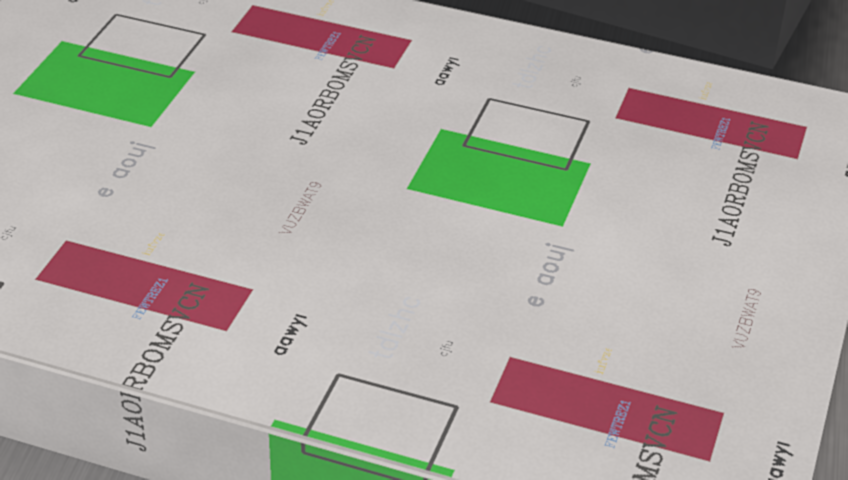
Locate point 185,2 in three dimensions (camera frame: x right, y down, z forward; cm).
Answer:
(-6.5, -6.4, 45.5)

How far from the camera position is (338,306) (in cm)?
36.5

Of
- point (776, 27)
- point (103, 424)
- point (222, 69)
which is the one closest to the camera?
point (103, 424)

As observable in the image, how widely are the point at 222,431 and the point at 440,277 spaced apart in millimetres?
63

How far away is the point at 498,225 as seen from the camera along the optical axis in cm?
38.7

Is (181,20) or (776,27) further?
(776,27)

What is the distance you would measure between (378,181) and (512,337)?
0.06m

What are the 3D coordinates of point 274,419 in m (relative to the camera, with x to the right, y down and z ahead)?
(-0.030, 0.036, 0.339)

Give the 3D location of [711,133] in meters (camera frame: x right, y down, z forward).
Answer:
(0.072, -0.026, 0.417)

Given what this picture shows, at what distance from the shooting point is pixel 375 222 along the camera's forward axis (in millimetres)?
387

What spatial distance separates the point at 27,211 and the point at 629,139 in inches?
5.75

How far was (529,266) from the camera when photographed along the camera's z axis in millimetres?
377

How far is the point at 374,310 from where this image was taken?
364 millimetres

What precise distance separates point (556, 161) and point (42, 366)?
133 millimetres

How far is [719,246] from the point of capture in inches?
15.12

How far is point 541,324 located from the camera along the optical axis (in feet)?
1.19

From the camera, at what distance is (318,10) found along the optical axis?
454 mm

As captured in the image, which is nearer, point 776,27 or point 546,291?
point 546,291

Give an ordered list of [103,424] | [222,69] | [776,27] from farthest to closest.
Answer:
1. [776,27]
2. [222,69]
3. [103,424]

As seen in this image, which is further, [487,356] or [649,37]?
[649,37]

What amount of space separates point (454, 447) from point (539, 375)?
2.7 centimetres

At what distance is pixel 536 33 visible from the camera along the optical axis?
44.8cm

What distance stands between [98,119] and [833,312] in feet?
0.60
